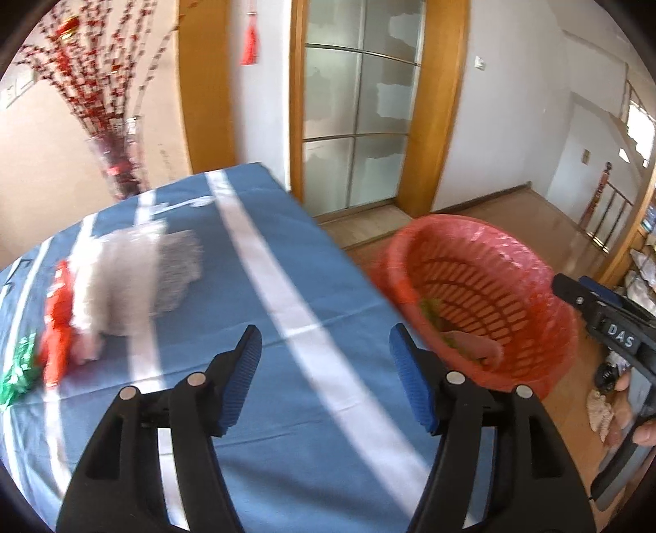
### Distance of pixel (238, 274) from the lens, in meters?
0.229 meters

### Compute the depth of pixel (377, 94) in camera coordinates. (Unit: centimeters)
115.9 centimeters

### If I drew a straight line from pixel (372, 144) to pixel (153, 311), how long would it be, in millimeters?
1506 millimeters

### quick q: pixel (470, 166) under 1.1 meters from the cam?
No

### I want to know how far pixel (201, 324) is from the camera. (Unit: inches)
7.3 inches

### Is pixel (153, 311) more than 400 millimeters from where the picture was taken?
No

